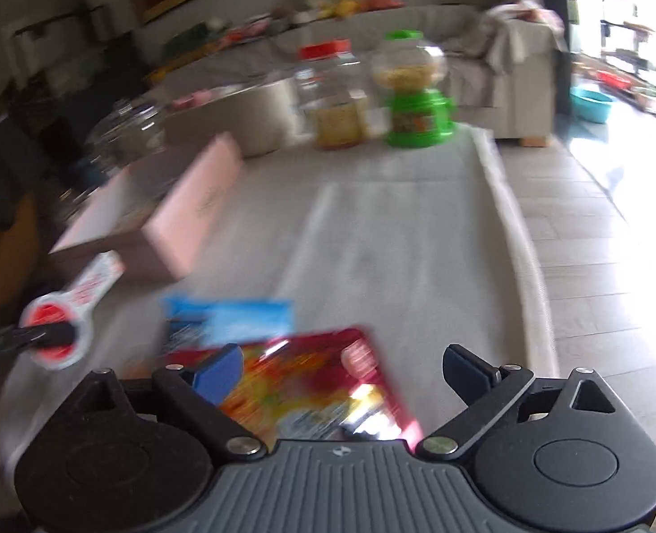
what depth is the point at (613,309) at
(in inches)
Approximately 26.8 in.
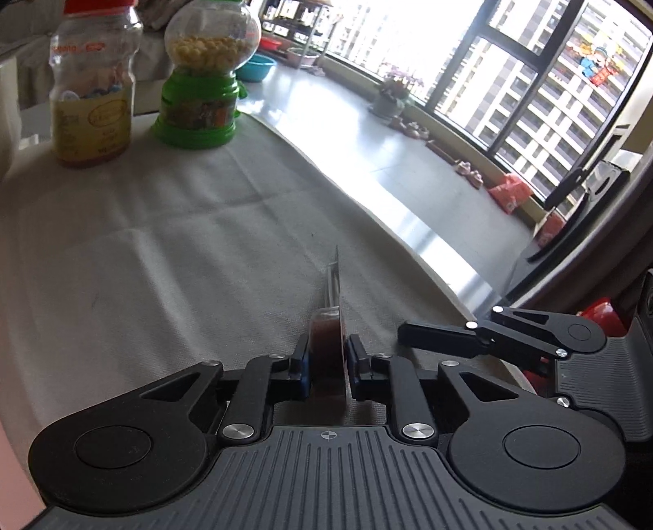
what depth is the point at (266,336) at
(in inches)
Approximately 6.6 in.
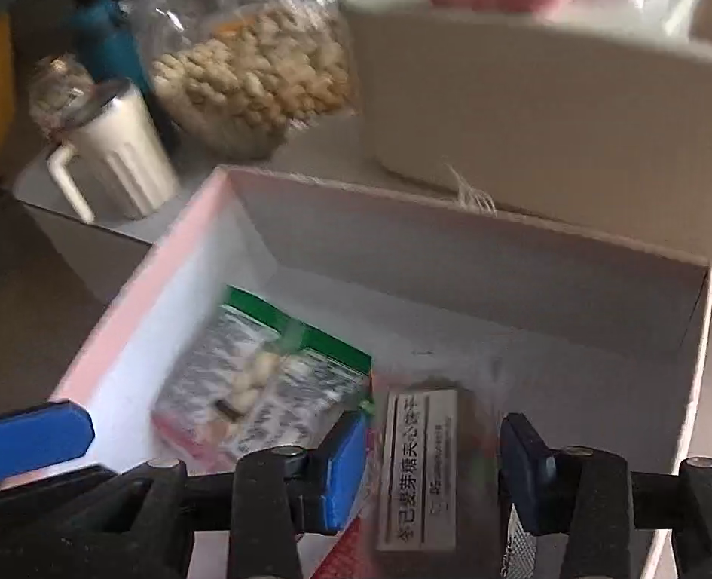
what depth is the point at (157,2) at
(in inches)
Approximately 20.9 in.
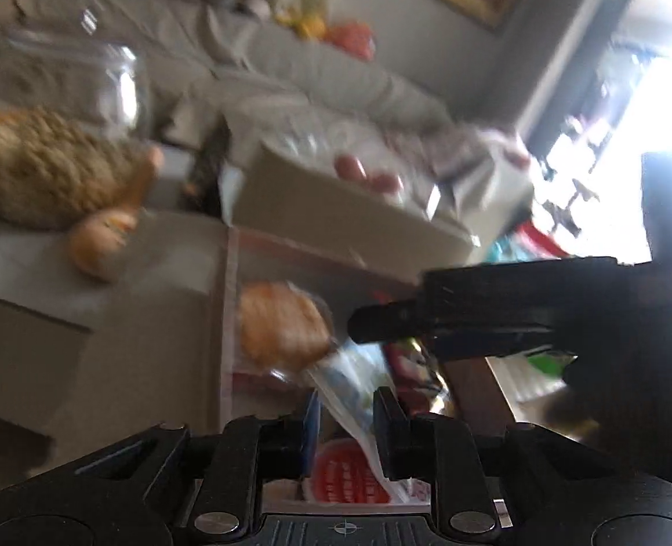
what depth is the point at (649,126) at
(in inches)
Approximately 97.3 in.
